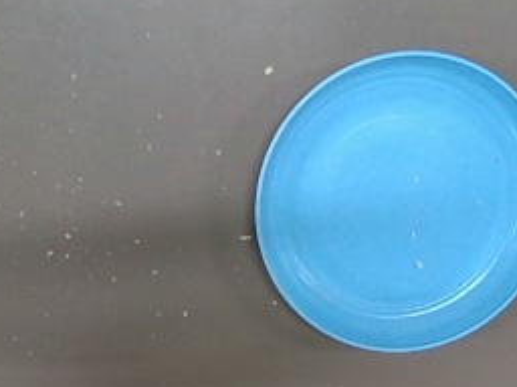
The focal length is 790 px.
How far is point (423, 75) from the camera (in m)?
0.499
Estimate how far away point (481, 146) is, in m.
0.517
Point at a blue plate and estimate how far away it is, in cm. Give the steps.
Pixel: (406, 188)
Endpoints: (405, 53), (405, 351)
Apparent size = 351 - 53 = 298 px
True size ~ 19.8 cm
Depth = focal length * true size / apparent size = 790 * 19.8 / 298 = 52.5 cm
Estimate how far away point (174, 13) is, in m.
0.491
